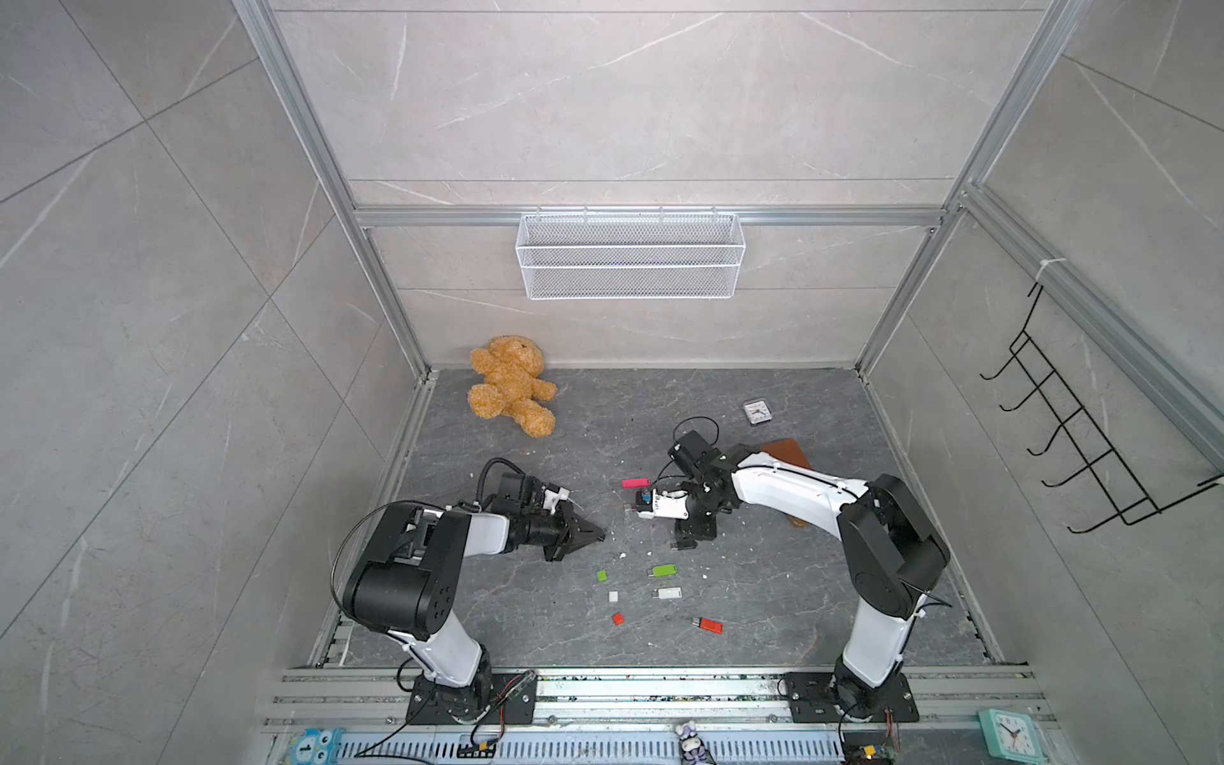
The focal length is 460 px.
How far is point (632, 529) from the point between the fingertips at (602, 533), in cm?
7.1
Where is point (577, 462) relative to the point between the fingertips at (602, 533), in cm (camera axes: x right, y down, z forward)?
-6.4, -12.0, 15.0
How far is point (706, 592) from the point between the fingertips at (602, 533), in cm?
22.1
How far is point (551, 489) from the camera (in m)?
0.919
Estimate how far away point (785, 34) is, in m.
0.724
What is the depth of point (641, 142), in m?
0.838
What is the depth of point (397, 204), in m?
0.927
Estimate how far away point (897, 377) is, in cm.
114.6
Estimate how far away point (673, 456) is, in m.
0.783
